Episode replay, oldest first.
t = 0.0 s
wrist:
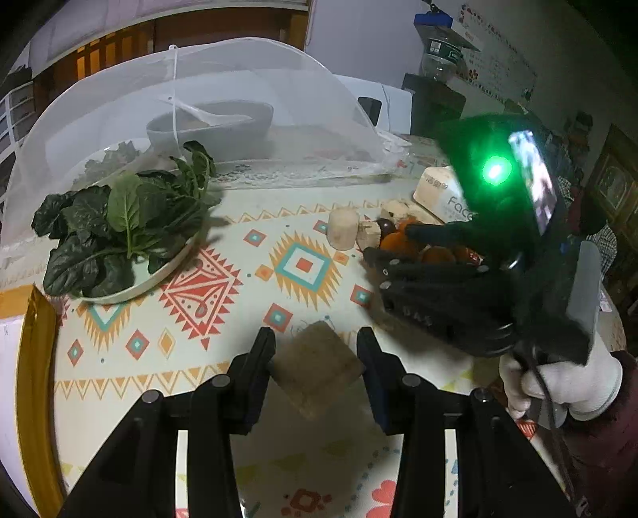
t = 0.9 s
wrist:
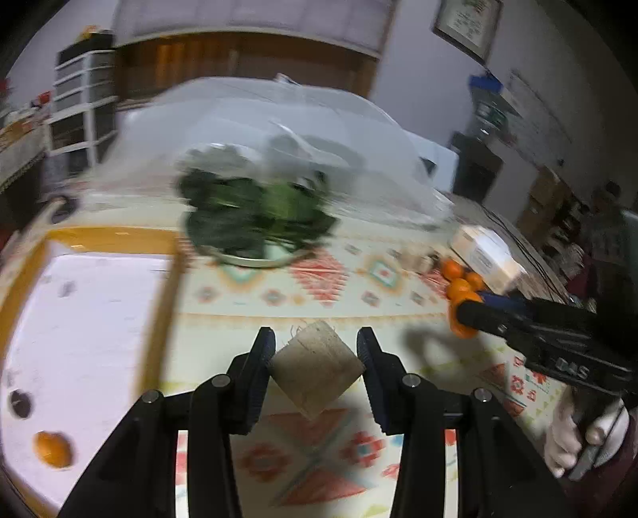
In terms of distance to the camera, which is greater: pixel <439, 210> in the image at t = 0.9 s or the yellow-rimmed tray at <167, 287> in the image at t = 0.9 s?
pixel <439, 210> in the image at t = 0.9 s

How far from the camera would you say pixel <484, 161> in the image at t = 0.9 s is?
approximately 1195 mm

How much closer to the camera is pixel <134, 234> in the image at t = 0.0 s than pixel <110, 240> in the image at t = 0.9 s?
60 mm

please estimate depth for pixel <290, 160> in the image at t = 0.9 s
approximately 352 mm

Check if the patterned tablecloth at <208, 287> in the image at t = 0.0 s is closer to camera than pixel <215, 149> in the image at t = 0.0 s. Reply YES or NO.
YES

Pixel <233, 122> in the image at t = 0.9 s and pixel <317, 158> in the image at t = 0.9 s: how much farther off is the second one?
approximately 70 mm

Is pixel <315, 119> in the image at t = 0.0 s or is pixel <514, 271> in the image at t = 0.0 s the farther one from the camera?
pixel <315, 119> in the image at t = 0.0 s

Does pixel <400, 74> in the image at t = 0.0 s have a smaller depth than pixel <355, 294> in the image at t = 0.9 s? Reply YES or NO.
NO

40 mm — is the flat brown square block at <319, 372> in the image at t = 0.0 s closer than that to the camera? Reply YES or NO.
NO

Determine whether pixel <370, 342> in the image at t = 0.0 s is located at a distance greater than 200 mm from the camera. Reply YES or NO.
NO

